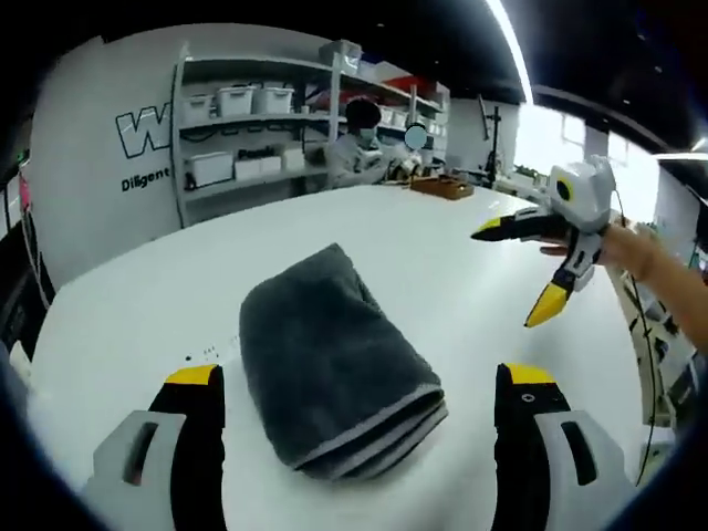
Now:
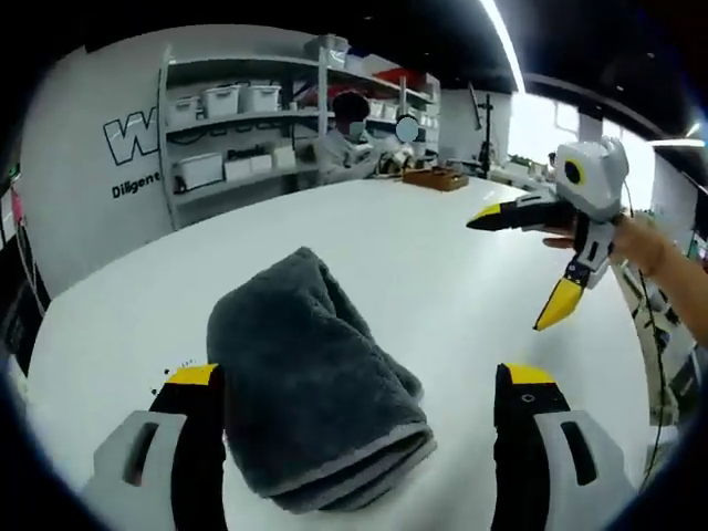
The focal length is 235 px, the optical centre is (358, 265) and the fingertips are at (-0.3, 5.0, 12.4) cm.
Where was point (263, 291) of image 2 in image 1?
[300, 279]
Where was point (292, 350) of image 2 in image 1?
[323, 332]
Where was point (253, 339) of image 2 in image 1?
[288, 323]
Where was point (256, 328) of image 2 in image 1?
[292, 312]
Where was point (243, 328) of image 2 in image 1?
[280, 313]
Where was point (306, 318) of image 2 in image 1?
[340, 302]
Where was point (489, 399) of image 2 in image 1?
[490, 400]
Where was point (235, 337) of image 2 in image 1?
[269, 322]
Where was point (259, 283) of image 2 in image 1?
[295, 273]
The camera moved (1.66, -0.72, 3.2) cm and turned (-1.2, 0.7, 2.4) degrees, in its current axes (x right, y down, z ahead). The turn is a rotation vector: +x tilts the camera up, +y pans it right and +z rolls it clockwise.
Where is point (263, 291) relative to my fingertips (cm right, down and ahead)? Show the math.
Same point in image 1: (300, 279)
Lens distortion: too large to triangulate
Estimated depth ≈ 15.7 cm
Right of the camera ≈ -6.8 cm
Down from the camera ≈ 1.9 cm
From the fingertips = (right, down, depth) − fingertips = (-6.8, 1.9, 15.7) − (-0.3, 5.0, 12.4) = (-6.5, -3.1, 3.3) cm
Between the fingers? no
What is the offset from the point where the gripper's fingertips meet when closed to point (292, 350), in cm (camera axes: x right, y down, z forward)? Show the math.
Same point in image 1: (323, 332)
Lens distortion: too large to triangulate
Estimated depth ≈ 13.0 cm
Right of the camera ≈ -3.9 cm
Down from the camera ≈ 5.1 cm
From the fingertips = (right, down, depth) − fingertips = (-3.9, 5.1, 13.0) − (-0.3, 5.0, 12.4) = (-3.6, 0.1, 0.6) cm
Between the fingers? maybe
